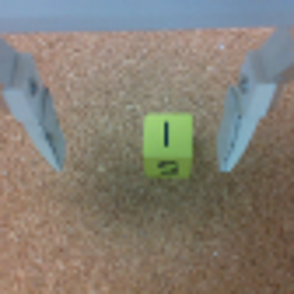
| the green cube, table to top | 1.5 inches |
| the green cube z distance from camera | 10.1 inches |
